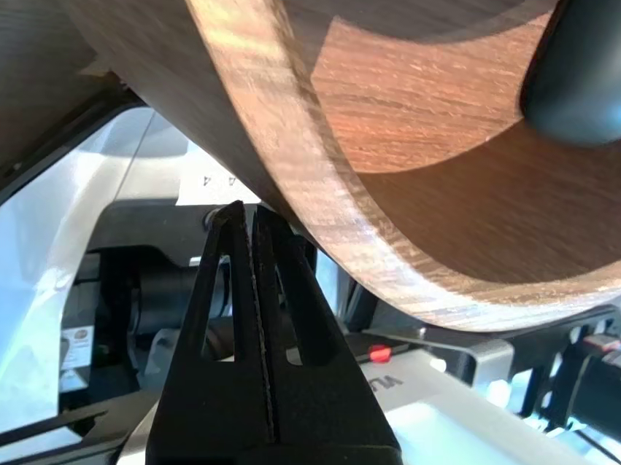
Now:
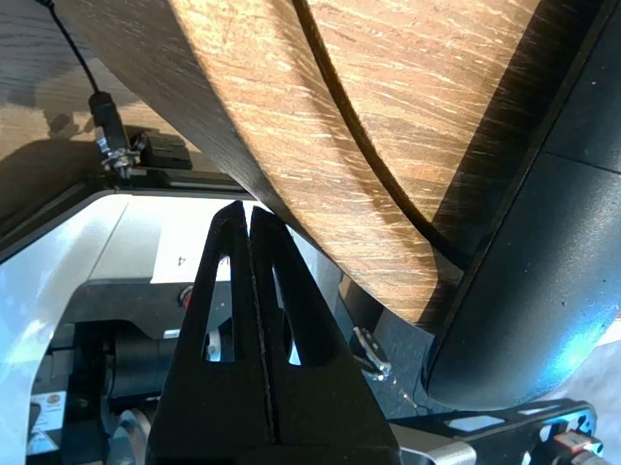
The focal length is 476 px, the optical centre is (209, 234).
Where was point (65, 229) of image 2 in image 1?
[90, 146]
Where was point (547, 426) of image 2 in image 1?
[577, 328]
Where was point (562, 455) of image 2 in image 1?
[593, 353]
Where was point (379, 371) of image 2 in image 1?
hidden
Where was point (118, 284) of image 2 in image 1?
[144, 206]
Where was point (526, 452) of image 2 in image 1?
[558, 353]
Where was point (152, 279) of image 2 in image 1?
[178, 200]
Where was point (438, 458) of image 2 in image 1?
[478, 354]
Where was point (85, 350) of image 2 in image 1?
[109, 286]
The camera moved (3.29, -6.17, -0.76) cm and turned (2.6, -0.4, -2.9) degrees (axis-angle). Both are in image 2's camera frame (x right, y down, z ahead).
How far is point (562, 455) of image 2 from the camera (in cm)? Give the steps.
Same point in image 1: (593, 353)
Lens distortion: too large to triangulate
Estimated depth: about 46.6 cm
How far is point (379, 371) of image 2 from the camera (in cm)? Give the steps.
Same point in image 1: hidden, so can't triangulate
Estimated depth: about 52.4 cm
